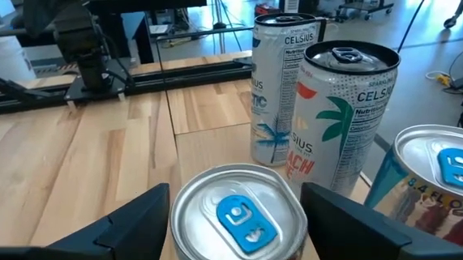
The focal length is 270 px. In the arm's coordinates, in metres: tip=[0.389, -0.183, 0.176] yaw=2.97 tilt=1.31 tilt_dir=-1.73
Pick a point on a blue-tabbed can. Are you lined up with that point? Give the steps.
Blue-tabbed can: pixel (236, 223)
Going straight down, the gripper lands at: (239, 195)
Gap right in the picture ≈ -0.003 m
Gap up in the picture ≈ -0.014 m
Picture right, in the arm's axes = (cos(yaw), sin(yaw)) = (cos(2.97), sin(2.97)) = (-0.985, 0.171)
Picture up, in the arm's axes = (-sin(yaw), cos(yaw)) = (-0.171, -0.985)
Move = gap right × picture right + gap up × picture up = -0.003 × (-0.985, 0.171) + (-0.014) × (-0.171, -0.985) = (0.005, 0.013) m
Goal = tip + move = (0.389, -0.183) + (0.005, 0.013) = (0.394, -0.170) m
Length of the move = √(0.005² + 0.013²) = 0.014 m
Lined up (within 0.02 m)? 0.014 < 0.02, so yes
